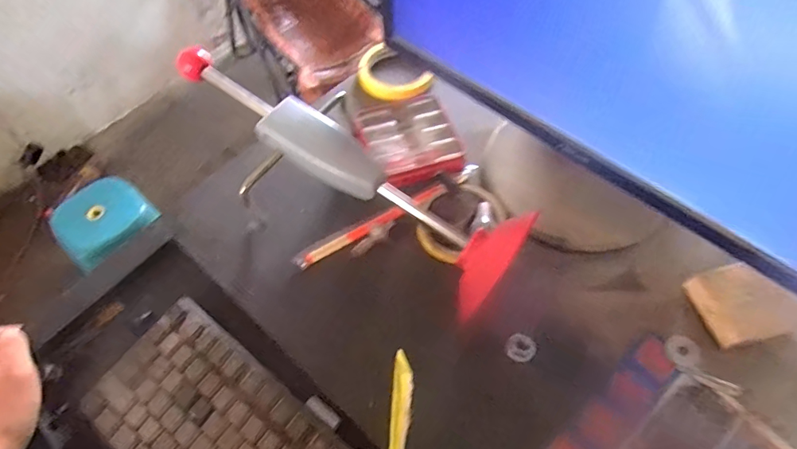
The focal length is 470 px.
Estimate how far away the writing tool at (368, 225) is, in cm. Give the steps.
Edges: (294, 263), (442, 186)
Physical size across the view ≈ 17.3 cm
Size in pixels = √((442 − 294)² + (263 − 186)²) = 167 px
Distance = focal length × physical size / size in pixels = 470 × 17.3 / 167 = 48.7 cm
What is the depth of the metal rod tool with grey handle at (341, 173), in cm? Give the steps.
Edges: (174, 65), (526, 239)
Physical size across the view ≈ 37.4 cm
Size in pixels = √((526 − 174)² + (239 − 65)²) = 393 px
Distance = focal length × physical size / size in pixels = 470 × 37.4 / 393 = 44.7 cm
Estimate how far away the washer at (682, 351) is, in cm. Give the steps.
Edges: (664, 349), (700, 350)
Physical size across the view ≈ 3.2 cm
Size in pixels = √((700 − 664)² + (350 − 349)²) = 36 px
Distance = focal length × physical size / size in pixels = 470 × 3.2 / 36 = 41.8 cm
